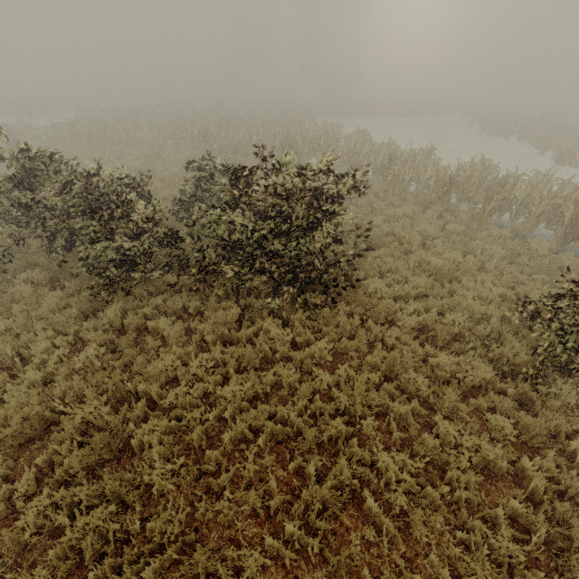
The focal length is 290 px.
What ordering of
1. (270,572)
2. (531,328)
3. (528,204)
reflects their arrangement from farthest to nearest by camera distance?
(528,204) > (531,328) > (270,572)

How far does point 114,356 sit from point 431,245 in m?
9.94

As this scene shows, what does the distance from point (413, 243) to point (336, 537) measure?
8.44 m

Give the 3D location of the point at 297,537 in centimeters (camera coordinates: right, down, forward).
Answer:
(10, 322, 375)

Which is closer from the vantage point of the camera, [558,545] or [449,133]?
[558,545]

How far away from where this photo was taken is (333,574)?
140 inches

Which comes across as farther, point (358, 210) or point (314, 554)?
point (358, 210)

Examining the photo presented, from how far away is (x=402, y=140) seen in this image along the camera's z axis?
2853cm

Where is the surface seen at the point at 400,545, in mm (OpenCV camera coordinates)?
(1379, 3192, 3604)

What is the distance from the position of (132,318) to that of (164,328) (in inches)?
32.6

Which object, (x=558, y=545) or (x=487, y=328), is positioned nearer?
(x=558, y=545)

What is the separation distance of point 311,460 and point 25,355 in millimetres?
6102

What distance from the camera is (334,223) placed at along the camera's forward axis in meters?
6.16

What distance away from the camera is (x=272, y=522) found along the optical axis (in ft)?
13.0

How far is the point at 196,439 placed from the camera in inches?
186

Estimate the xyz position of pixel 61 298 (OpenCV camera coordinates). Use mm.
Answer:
(-5952, 224, 7543)

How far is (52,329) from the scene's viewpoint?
657 cm

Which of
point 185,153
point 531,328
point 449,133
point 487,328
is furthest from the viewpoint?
point 449,133

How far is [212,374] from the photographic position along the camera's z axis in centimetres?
591

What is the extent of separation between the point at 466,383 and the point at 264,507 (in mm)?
4199
